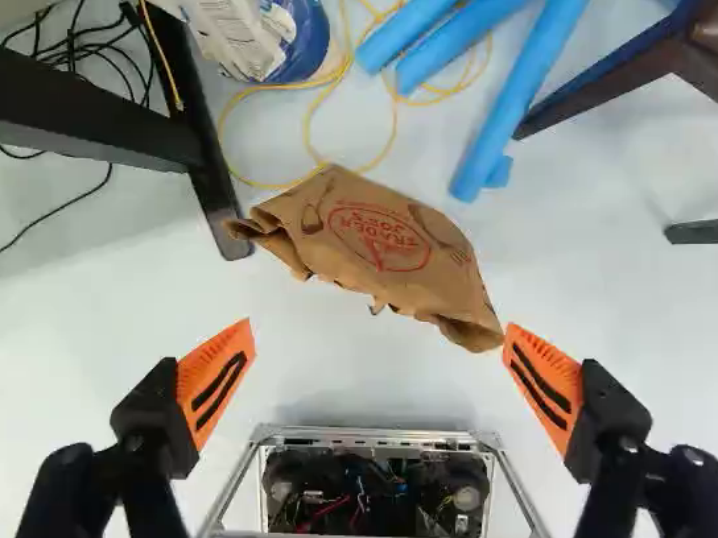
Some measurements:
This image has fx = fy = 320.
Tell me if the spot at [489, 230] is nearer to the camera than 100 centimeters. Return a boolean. true
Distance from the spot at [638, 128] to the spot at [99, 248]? approx. 120.5 centimeters
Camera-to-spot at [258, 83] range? approx. 63.1 centimeters
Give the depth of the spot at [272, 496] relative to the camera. approx. 66.6 centimeters
